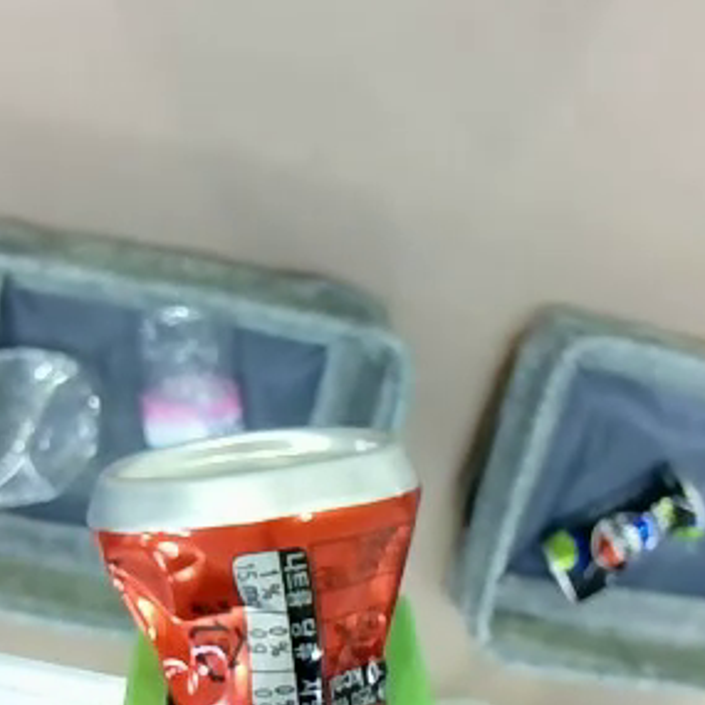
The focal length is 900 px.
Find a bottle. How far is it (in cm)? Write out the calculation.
Position in the image: (189, 347)
Endpoints: (144, 379), (230, 367)
Span in pixels = √((230 − 144)² + (379 − 367)²) = 87 px
Actual span ≈ 5.1 cm
Distance = focal length × actual span ÷ span in pixels = 900 × 5.1 ÷ 87 = 52.8 cm
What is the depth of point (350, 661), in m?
0.116
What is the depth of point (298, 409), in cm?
57.3
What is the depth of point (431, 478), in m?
0.600
